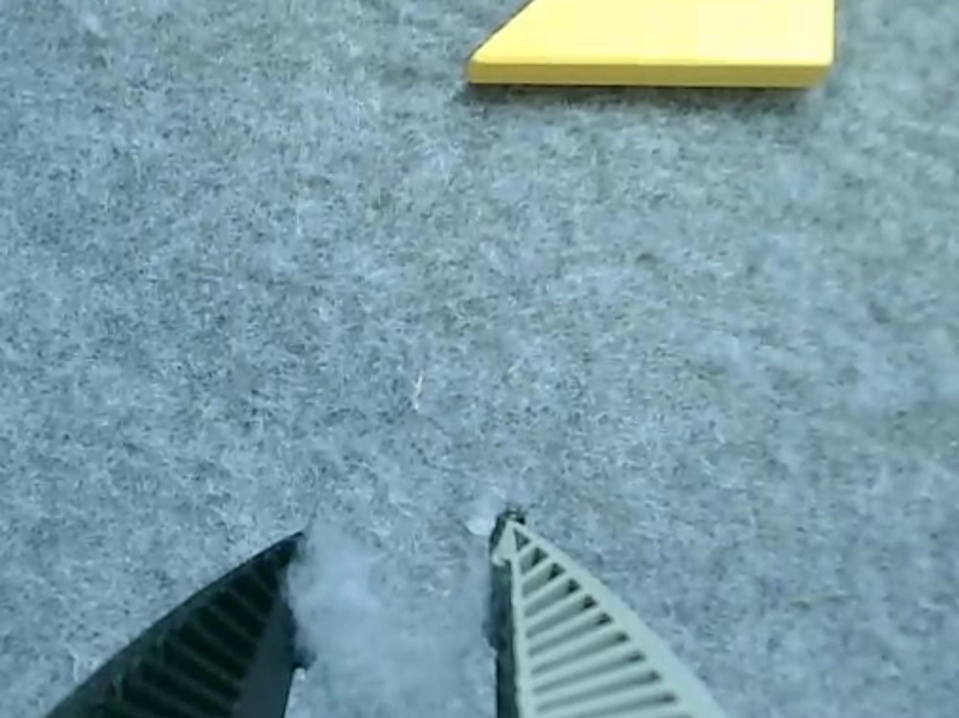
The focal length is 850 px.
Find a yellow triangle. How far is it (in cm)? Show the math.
Pixel: (670, 21)
Edges: (496, 31), (835, 31)
Span in pixels = 835 - 496 = 339 px
Real span ≈ 6.3 cm
Depth = focal length × real span / span in pixels = 850 × 6.3 / 339 = 15.8 cm
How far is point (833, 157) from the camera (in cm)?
16.6
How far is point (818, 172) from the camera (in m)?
0.166
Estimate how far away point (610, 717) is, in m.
0.093
